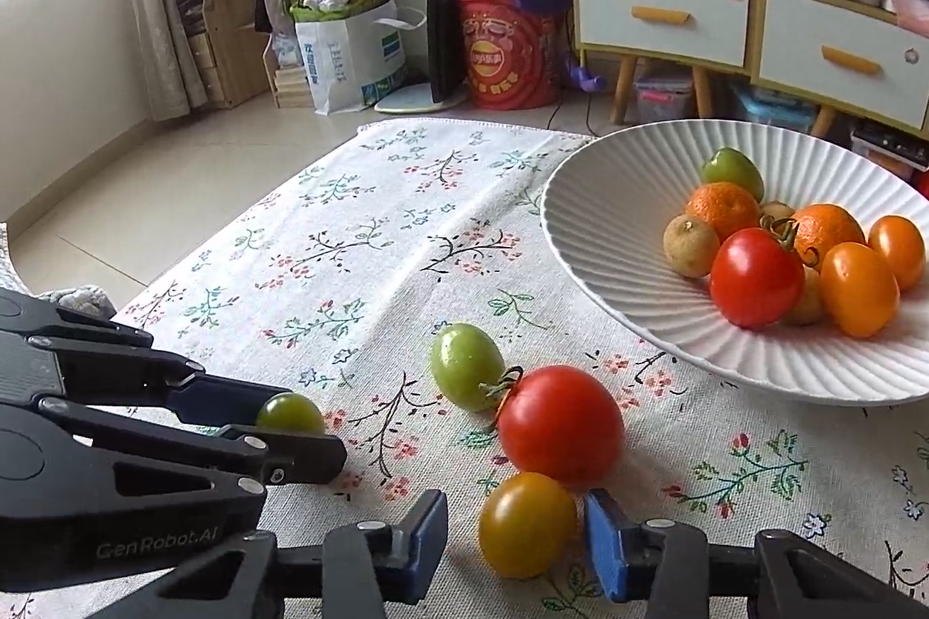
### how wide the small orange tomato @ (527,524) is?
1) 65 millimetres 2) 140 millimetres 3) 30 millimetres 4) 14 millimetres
3) 30 millimetres

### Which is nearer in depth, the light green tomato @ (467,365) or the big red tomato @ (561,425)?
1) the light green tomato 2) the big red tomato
2) the big red tomato

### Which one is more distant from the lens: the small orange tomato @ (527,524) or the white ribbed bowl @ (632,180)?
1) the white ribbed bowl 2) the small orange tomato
1) the white ribbed bowl

